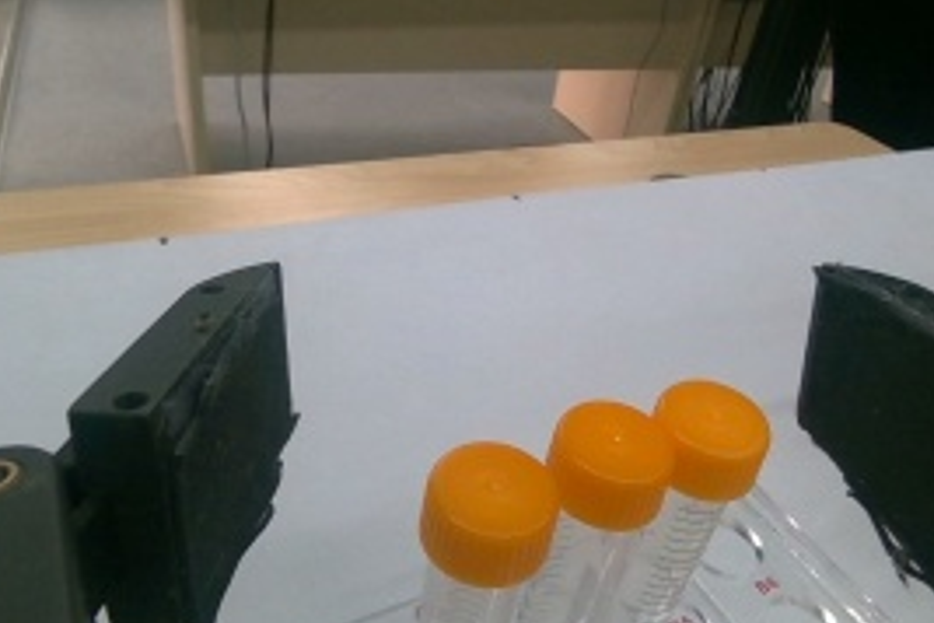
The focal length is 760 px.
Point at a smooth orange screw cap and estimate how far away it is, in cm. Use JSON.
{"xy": [610, 456], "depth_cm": 12.5}
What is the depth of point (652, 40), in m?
1.737
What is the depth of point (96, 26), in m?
2.646
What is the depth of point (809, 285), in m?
0.414
